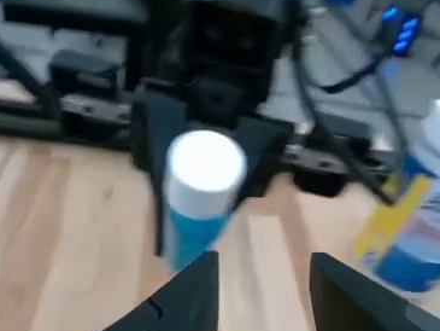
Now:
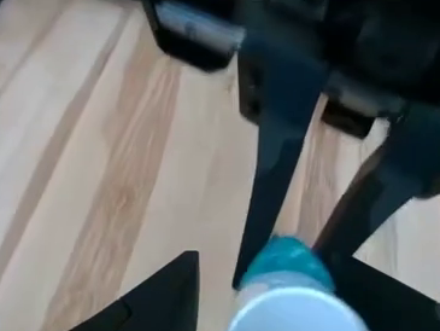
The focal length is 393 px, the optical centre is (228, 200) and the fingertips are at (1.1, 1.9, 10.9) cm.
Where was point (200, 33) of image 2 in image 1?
[97, 109]
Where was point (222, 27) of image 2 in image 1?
[111, 105]
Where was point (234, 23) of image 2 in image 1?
[118, 103]
